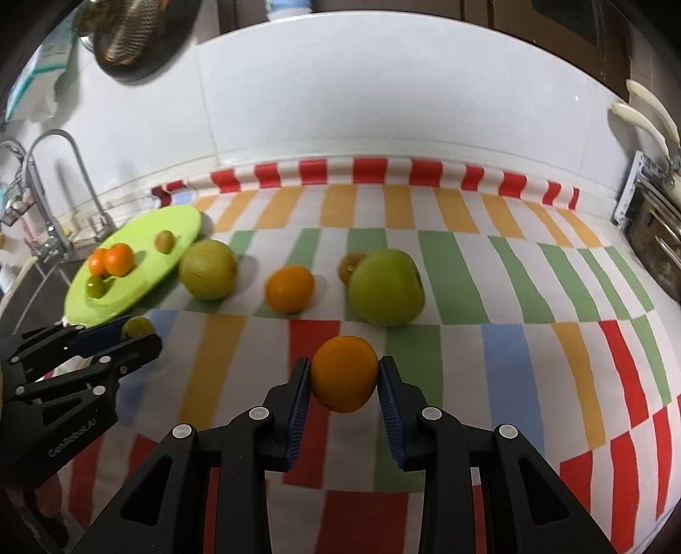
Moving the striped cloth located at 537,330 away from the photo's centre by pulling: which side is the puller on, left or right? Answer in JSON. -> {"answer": "right"}
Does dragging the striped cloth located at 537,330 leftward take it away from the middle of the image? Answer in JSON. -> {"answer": "no"}
